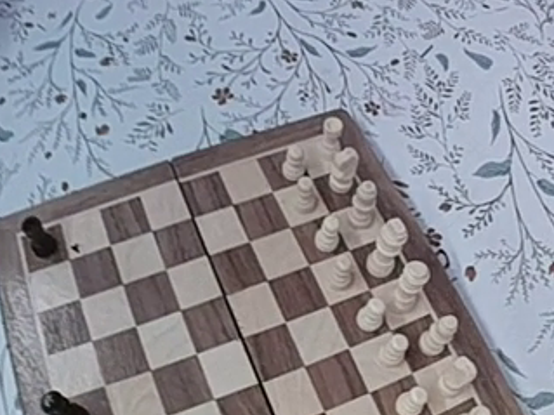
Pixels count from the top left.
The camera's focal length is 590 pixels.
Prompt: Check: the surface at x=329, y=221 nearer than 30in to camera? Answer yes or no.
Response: yes

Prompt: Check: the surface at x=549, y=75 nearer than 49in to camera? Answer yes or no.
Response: yes

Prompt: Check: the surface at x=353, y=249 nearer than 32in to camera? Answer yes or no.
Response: yes

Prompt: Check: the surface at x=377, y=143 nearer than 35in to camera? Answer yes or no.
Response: yes

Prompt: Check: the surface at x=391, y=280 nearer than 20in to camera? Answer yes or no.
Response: yes

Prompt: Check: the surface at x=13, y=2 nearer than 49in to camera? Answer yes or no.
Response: yes

